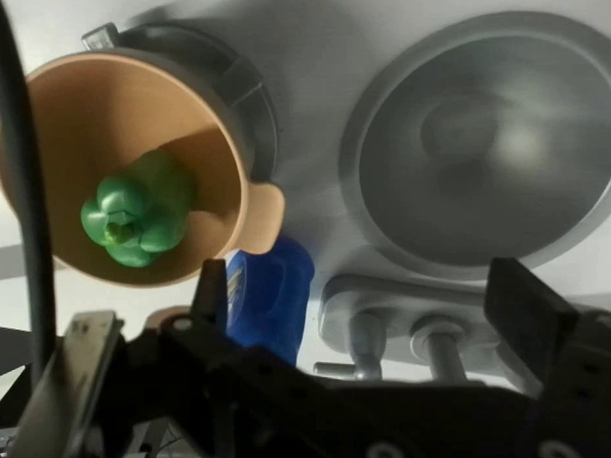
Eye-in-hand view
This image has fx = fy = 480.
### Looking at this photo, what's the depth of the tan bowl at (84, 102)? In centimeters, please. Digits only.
23.9

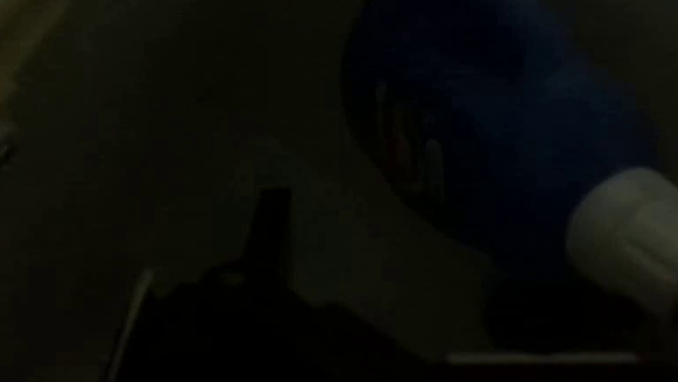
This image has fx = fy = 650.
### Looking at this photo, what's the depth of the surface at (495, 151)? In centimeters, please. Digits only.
16.3

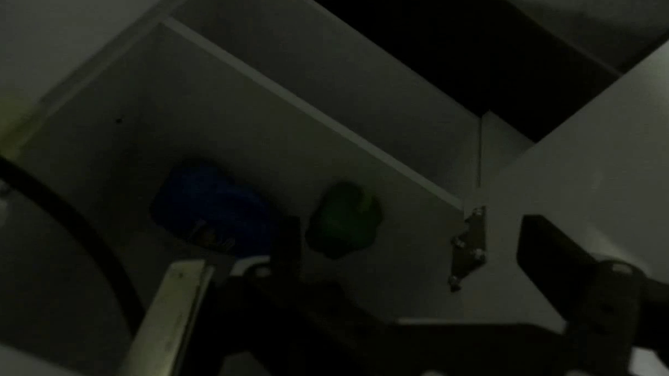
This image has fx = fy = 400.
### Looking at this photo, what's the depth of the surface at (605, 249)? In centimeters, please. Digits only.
16.1

